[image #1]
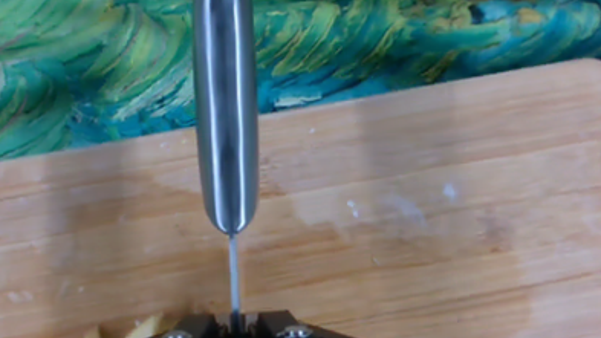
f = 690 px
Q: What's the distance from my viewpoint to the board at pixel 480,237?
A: Approximately 0.308m
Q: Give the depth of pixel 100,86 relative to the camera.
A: Approximately 0.338m
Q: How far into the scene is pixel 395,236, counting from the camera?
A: Approximately 0.308m
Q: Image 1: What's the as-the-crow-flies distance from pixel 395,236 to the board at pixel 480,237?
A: Approximately 0.032m
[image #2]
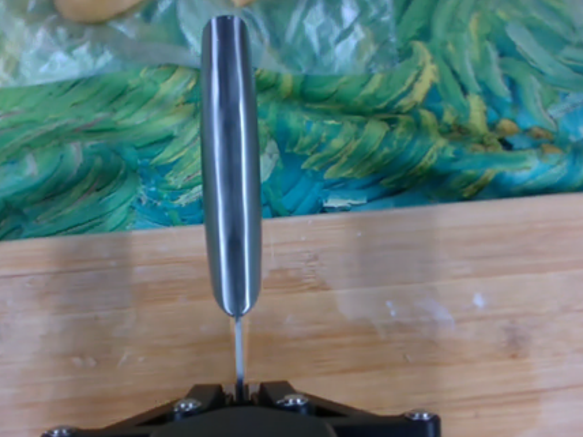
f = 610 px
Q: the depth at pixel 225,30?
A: Approximately 0.177m
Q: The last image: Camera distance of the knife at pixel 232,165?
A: Approximately 0.173m
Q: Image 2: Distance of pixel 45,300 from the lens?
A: Approximately 0.303m
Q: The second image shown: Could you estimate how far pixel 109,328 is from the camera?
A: Approximately 0.302m
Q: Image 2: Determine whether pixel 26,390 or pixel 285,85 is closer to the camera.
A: Pixel 26,390
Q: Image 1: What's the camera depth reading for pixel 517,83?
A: Approximately 0.320m
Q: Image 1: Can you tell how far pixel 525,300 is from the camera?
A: Approximately 0.304m
